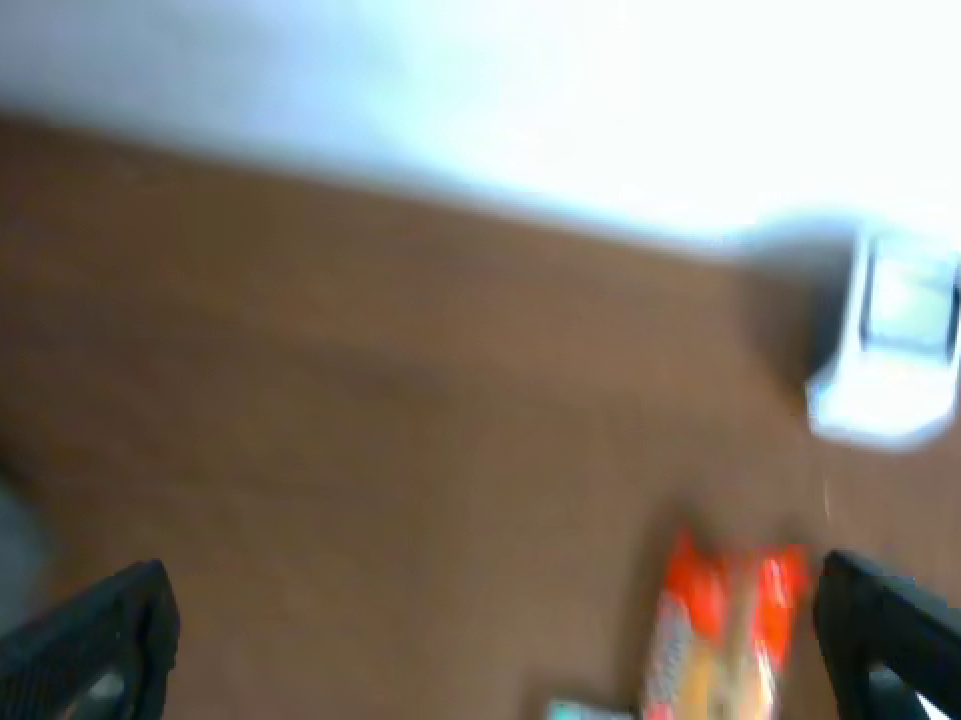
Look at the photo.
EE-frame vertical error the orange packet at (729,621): 9.8 inches down
